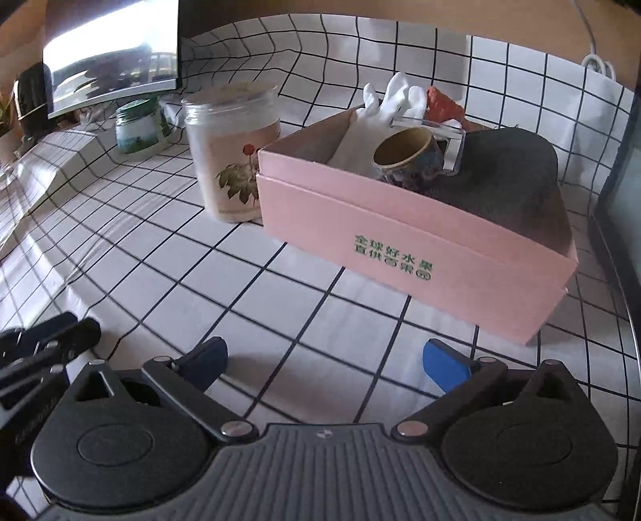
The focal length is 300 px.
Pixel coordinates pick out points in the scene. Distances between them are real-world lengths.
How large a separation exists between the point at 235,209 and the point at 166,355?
0.403 ft

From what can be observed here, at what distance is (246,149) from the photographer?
0.623 ft

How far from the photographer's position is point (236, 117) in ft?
0.566

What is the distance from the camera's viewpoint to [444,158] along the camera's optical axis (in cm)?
18.8

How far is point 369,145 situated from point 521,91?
0.677 feet

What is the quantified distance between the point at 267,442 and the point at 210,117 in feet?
0.634

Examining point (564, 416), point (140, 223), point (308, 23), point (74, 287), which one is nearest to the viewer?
point (564, 416)

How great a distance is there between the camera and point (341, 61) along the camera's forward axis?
1.003 feet

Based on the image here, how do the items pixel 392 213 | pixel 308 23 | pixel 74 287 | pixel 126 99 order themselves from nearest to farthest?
1. pixel 392 213
2. pixel 74 287
3. pixel 308 23
4. pixel 126 99

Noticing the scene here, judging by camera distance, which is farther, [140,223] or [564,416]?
[140,223]

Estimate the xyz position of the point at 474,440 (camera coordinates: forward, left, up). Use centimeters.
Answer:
(4.9, -3.0, -3.4)

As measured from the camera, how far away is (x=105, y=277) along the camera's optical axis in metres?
0.189

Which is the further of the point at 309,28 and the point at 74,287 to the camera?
the point at 309,28

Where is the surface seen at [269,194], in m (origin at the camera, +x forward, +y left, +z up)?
(0.193, 0.038, 0.054)

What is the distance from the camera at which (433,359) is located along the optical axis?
121mm

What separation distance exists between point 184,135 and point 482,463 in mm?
475

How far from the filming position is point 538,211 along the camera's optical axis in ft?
0.465

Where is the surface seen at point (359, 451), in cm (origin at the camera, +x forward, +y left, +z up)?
(5.1, -0.7, -3.5)

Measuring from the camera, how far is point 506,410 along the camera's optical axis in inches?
2.23

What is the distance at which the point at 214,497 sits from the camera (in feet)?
0.122

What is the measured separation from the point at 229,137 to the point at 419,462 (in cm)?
20.4

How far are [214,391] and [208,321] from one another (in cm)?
4.6

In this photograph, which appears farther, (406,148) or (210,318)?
(406,148)
